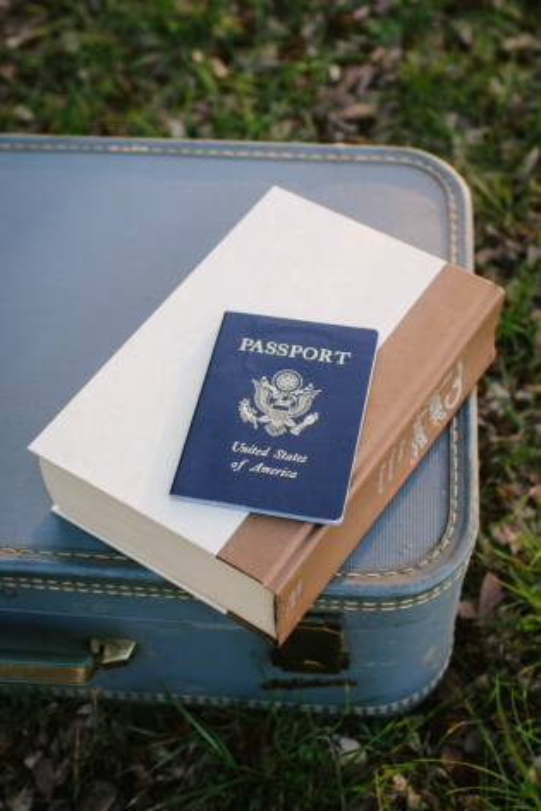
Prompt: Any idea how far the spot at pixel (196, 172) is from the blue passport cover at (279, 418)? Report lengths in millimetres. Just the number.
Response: 284

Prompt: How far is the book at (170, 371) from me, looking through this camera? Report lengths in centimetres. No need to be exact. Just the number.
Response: 59

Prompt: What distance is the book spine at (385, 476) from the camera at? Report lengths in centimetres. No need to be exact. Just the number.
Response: 58

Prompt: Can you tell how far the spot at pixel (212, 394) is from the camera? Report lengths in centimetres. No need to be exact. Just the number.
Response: 57

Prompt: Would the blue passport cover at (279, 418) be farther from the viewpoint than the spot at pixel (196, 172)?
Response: Nope.

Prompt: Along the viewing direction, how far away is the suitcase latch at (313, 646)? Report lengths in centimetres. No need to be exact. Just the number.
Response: 63

